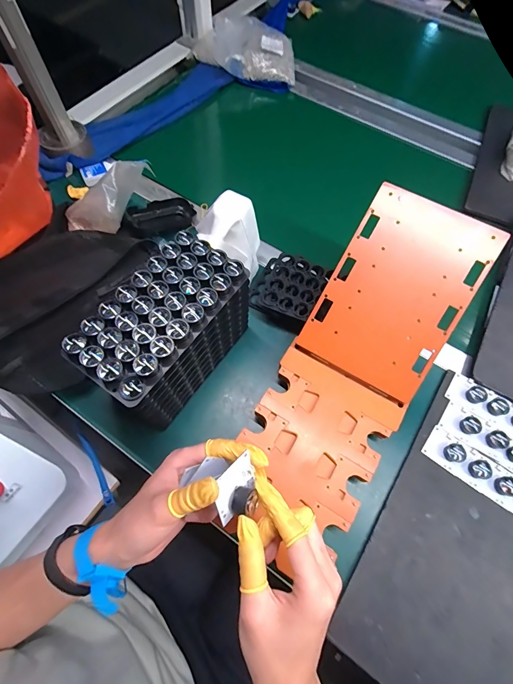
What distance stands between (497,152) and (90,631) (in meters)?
1.057

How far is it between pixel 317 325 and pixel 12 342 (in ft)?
1.393

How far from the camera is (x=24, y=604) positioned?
29.8 cm

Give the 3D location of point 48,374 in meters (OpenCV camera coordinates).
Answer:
(-0.287, 0.044, 0.452)

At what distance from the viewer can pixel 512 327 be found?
1.593ft

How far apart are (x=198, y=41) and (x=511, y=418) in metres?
1.031

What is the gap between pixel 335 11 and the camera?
97.2 centimetres

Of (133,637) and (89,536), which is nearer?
(89,536)

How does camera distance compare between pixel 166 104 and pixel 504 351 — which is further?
pixel 166 104

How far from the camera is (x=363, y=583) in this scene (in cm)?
36.6

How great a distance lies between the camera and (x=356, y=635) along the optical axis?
0.348m

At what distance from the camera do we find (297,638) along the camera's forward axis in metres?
0.223

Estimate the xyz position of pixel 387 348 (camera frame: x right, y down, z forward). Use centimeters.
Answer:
(16.4, 0.8, 41.1)

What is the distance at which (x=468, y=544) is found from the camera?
0.386m

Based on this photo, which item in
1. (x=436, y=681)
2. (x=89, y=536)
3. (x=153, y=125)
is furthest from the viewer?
(x=153, y=125)

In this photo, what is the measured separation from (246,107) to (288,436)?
2.664 feet

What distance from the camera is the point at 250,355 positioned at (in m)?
0.485

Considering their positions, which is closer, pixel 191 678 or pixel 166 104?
pixel 191 678

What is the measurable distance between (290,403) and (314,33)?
1.178 m

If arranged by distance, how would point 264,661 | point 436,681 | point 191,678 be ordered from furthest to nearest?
1. point 191,678
2. point 436,681
3. point 264,661

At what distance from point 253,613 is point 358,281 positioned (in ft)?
1.164

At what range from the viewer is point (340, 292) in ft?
1.394

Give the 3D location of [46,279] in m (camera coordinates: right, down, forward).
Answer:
(-0.307, -0.092, 0.479)
